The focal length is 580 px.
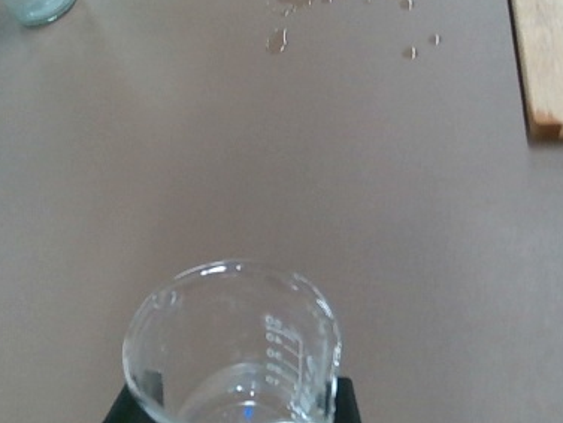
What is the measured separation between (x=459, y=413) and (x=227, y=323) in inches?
6.33

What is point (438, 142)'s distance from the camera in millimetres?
381

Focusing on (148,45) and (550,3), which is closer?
(550,3)

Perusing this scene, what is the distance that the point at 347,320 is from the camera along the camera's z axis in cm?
32.8

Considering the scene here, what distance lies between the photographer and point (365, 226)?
35.8cm

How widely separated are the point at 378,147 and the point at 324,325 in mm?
224

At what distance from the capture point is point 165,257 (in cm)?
38.1

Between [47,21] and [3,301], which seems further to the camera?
[47,21]

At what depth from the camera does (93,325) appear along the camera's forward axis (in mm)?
364

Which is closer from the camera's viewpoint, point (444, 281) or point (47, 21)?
point (444, 281)

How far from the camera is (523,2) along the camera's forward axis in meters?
0.41

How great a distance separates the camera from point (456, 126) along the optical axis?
384 millimetres

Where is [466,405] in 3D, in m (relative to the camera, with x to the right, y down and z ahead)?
(0.092, 0.097, 0.289)

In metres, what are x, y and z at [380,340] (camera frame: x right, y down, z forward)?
(0.054, 0.070, 0.317)

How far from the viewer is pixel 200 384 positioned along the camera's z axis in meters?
0.17

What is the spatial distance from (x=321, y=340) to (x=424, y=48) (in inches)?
12.32

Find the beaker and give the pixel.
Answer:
(232, 390)

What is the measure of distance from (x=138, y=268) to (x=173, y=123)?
4.99 inches
